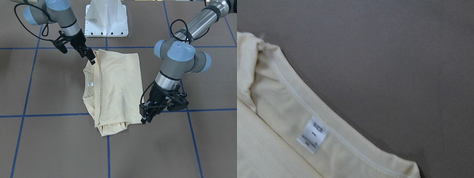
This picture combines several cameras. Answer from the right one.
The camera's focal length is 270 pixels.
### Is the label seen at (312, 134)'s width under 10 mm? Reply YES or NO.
NO

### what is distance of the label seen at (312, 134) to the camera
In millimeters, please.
Approx. 247 mm

